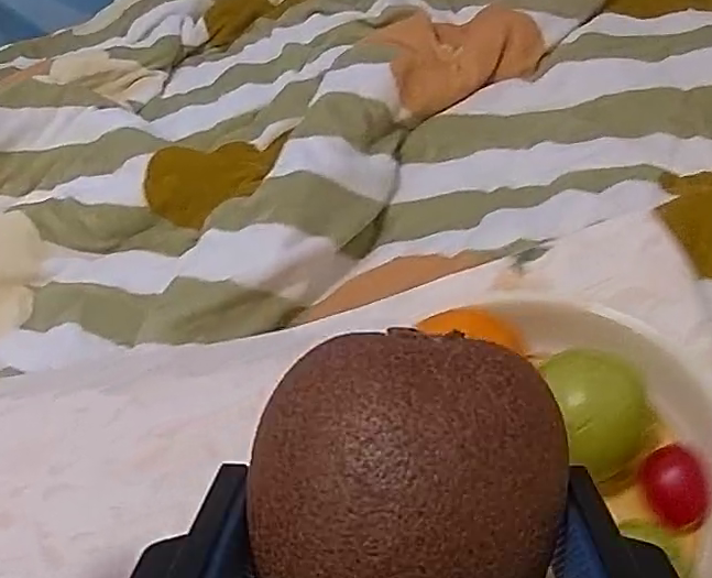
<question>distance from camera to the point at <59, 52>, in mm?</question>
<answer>1129 mm</answer>
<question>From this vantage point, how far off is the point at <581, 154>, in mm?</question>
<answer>679 mm</answer>
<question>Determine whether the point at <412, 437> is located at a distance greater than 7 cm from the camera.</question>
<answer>yes</answer>
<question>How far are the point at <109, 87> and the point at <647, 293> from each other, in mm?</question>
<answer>897 mm</answer>
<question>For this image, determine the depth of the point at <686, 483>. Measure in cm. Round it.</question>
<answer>24 cm</answer>
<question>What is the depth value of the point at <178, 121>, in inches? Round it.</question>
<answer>36 in</answer>
